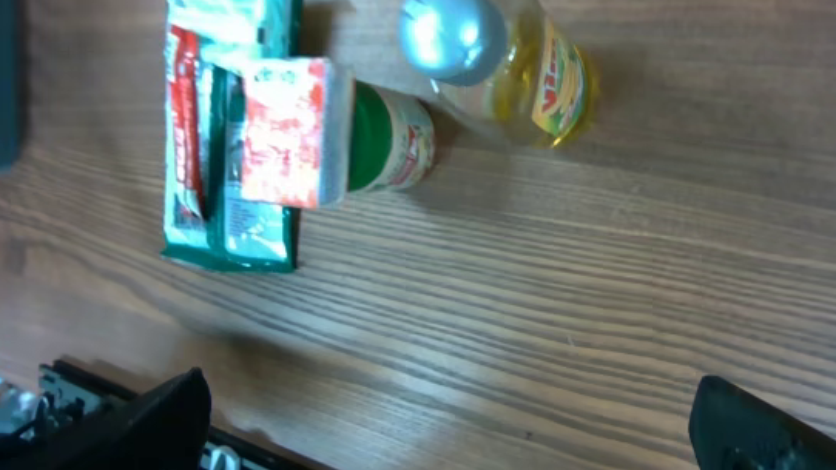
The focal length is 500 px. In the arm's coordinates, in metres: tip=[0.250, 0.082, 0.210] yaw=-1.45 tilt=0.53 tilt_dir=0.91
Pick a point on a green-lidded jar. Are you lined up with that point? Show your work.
Green-lidded jar: pixel (391, 150)
Spot straight below the gripper: (596, 253)
Gap right in the picture ≈ -0.105 m
Gap up in the picture ≈ 0.059 m
Picture right, in the arm's axes = (cos(yaw), sin(yaw)) = (cos(-1.45), sin(-1.45)) = (0.121, -0.993)
Picture up, in the arm's axes = (-sin(yaw), cos(yaw)) = (0.993, 0.121)
Move = gap right × picture right + gap up × picture up = -0.105 × (0.121, -0.993) + 0.059 × (0.993, 0.121) = (0.046, 0.111) m
Target = tip + move = (0.250, 0.082) + (0.046, 0.111) = (0.296, 0.193) m
Distance to move = √(0.046² + 0.111²) = 0.120 m
Lined up (within 0.02 m)? 0.120 ≥ 0.02, so no
